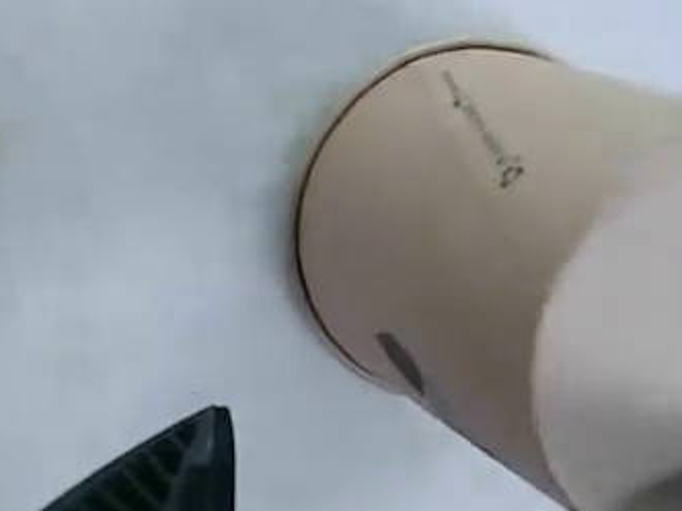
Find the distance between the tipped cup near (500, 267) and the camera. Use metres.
That's 0.124 m.
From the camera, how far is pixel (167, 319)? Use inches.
That's 7.4 in.
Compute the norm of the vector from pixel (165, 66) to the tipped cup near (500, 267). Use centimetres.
approx 8.7 cm
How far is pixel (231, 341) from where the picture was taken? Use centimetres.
Its depth is about 19.1 cm.
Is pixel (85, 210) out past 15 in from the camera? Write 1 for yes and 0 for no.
0
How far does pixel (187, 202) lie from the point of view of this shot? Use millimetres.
Maybe 185 mm.
